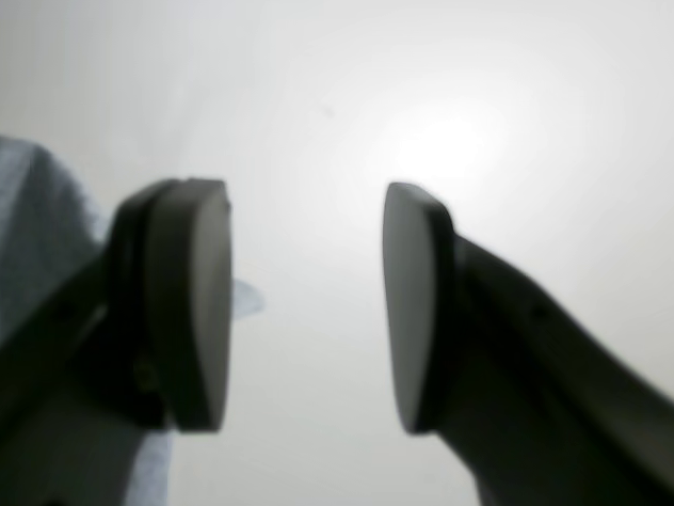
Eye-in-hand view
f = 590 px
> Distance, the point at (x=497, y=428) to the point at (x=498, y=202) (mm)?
259 mm
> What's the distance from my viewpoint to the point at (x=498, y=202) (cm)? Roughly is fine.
33 cm
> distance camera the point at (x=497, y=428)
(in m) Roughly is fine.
0.08 m
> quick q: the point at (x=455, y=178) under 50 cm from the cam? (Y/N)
Y
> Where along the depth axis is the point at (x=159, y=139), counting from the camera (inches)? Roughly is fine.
9 in
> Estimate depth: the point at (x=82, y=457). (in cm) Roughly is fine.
7 cm
